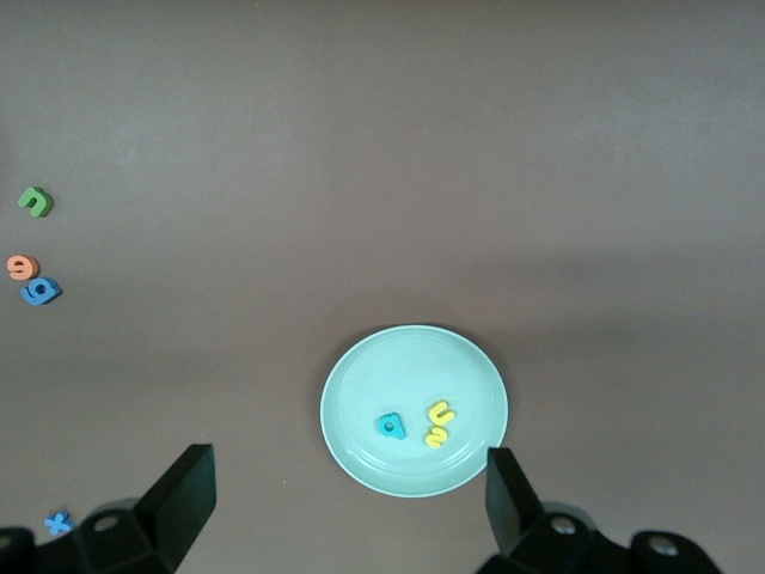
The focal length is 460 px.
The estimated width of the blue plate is 19.7 centimeters.
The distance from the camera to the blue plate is 49.9 centimeters.
